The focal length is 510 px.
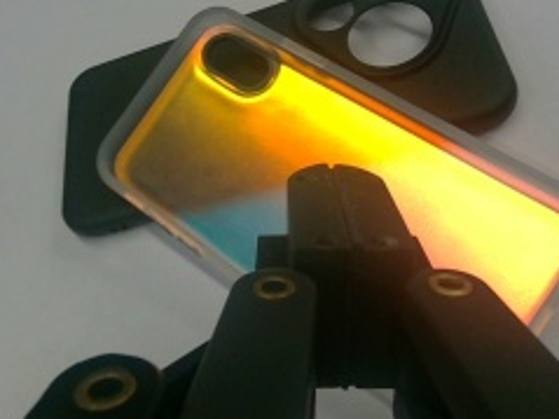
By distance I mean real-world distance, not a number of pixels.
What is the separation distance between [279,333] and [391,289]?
0.02 meters

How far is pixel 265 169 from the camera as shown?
0.578ft

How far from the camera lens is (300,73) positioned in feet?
0.60

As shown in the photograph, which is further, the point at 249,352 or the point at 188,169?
the point at 188,169

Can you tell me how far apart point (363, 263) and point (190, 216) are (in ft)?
0.36

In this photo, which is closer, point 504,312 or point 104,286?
point 504,312

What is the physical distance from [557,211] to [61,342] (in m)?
0.17

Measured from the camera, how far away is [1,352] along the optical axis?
0.601 ft

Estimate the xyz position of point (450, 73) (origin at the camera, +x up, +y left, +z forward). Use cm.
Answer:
(4.4, -5.6, 16.5)

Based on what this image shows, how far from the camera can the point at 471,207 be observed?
0.15 m

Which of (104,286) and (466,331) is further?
(104,286)

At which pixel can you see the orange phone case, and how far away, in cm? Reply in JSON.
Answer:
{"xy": [394, 148], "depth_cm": 16.6}

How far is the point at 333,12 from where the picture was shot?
7.62 inches

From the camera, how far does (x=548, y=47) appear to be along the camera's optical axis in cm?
16.9

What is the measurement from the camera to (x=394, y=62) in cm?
18.4

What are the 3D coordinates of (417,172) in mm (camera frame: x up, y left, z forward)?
(12, -44, 162)

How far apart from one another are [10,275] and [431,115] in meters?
0.17

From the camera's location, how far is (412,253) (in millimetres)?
82

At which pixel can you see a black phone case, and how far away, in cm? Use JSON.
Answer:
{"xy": [408, 38], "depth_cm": 18.6}
